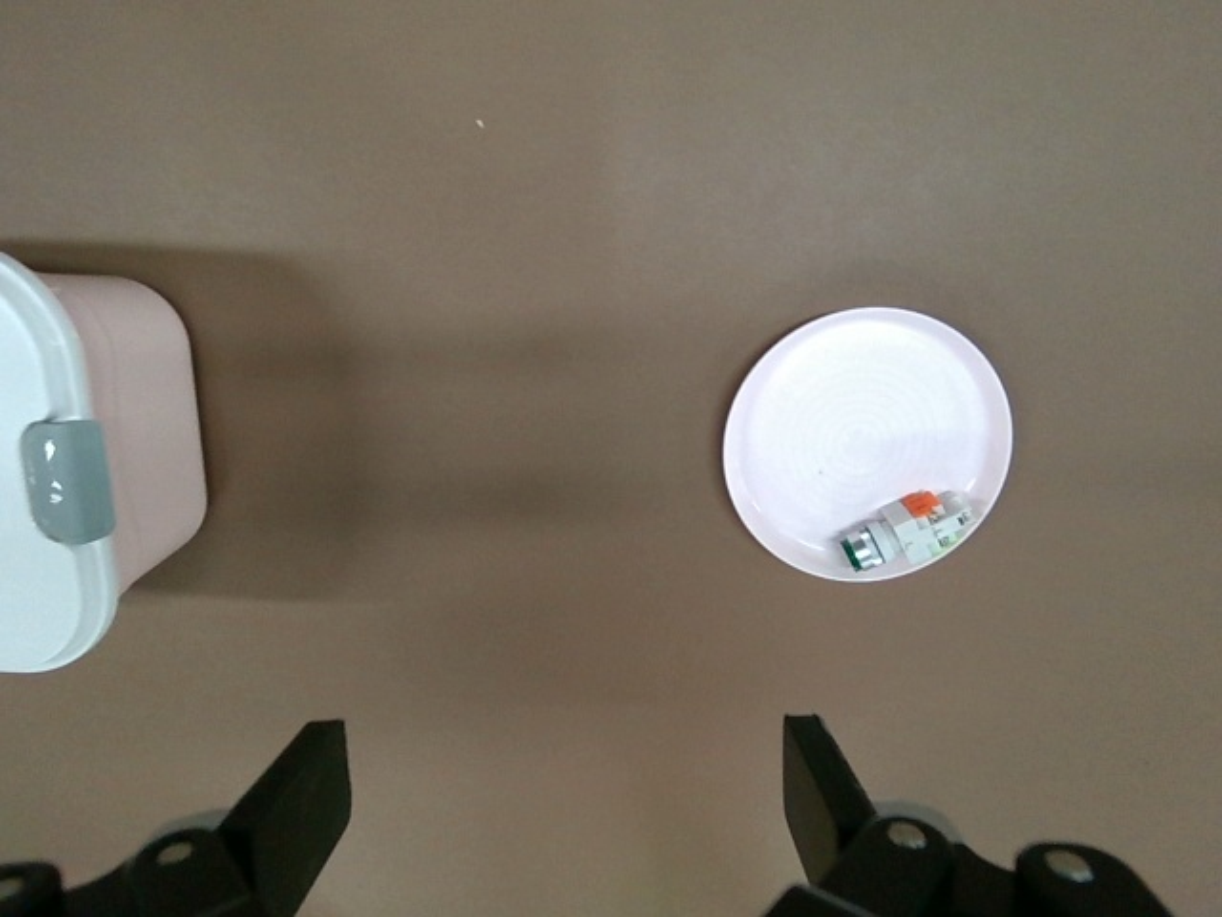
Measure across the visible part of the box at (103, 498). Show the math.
Real size ≈ 21.6 cm
Endpoints: (103, 277), (103, 637)
Apparent size = 637 - 277 = 360 px
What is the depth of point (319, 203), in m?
0.482
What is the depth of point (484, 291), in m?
0.490
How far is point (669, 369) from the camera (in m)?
0.494
